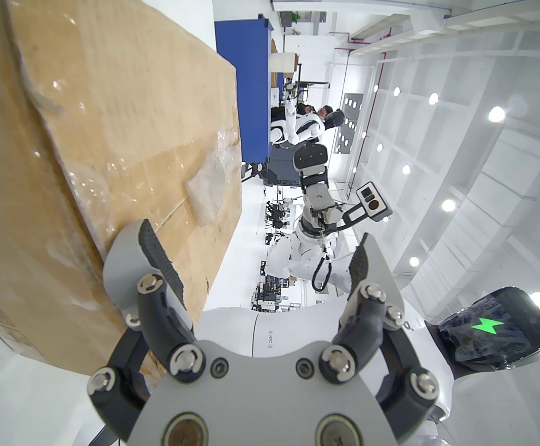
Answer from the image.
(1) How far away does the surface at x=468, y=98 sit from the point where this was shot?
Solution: Looks like 384.1 cm.
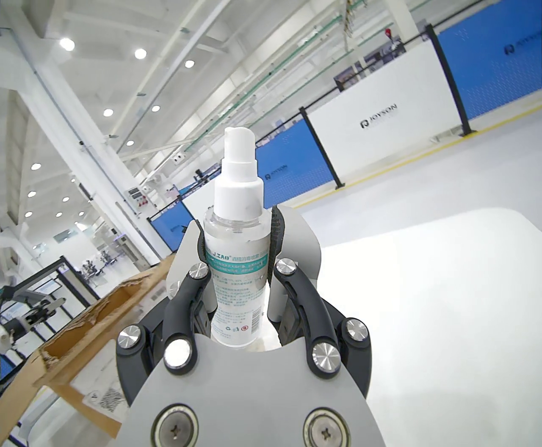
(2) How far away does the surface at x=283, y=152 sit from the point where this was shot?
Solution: Looks like 304.8 cm.
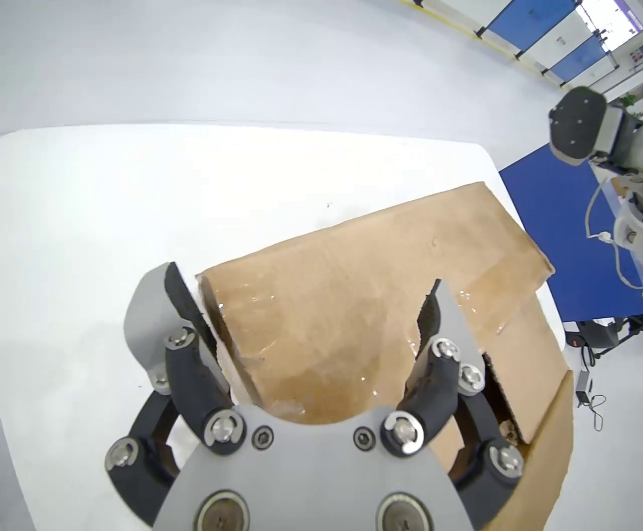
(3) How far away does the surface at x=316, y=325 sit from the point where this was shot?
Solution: Looks like 12.5 cm.
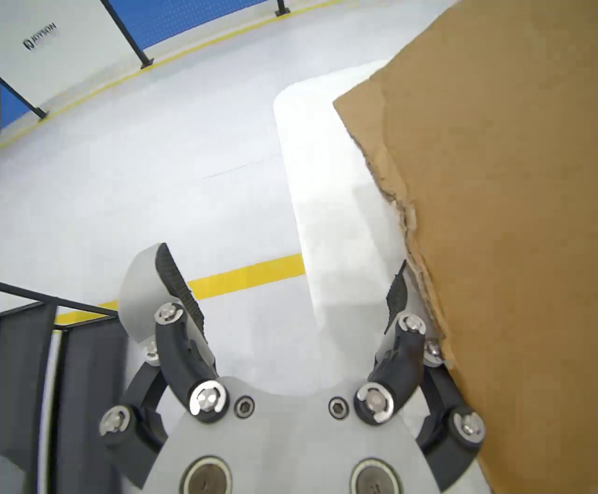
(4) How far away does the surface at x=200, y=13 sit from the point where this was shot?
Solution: Looks like 191.4 cm.
